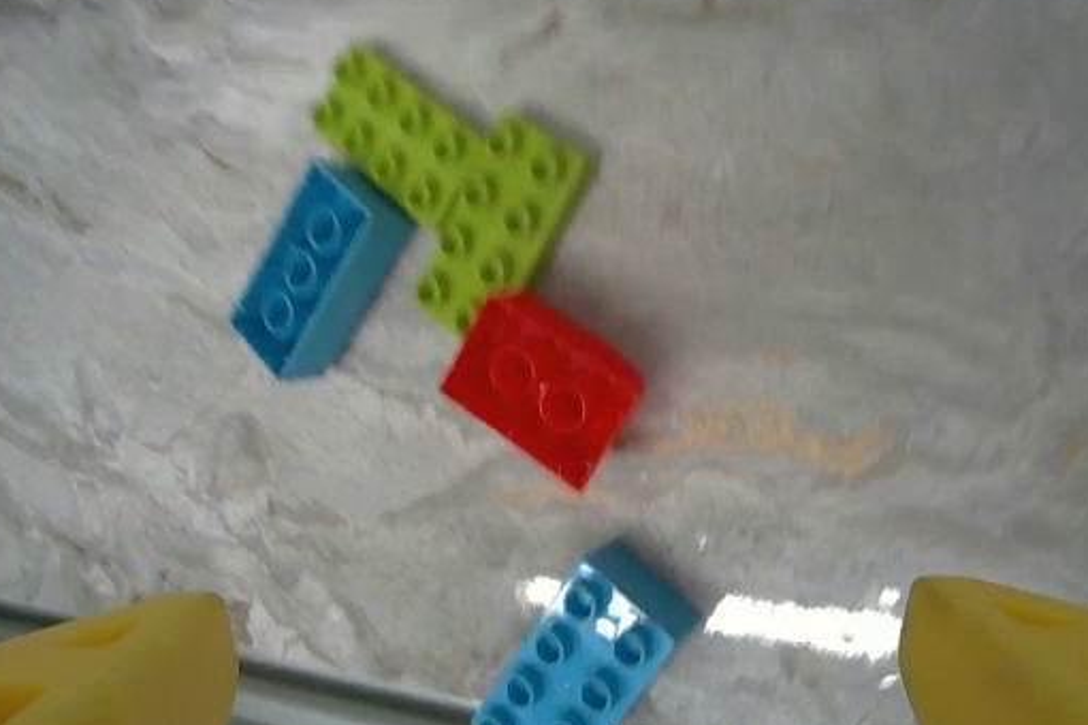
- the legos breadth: 0.048 m
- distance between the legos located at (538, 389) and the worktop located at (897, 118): 0.108 m
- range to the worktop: 0.192 m
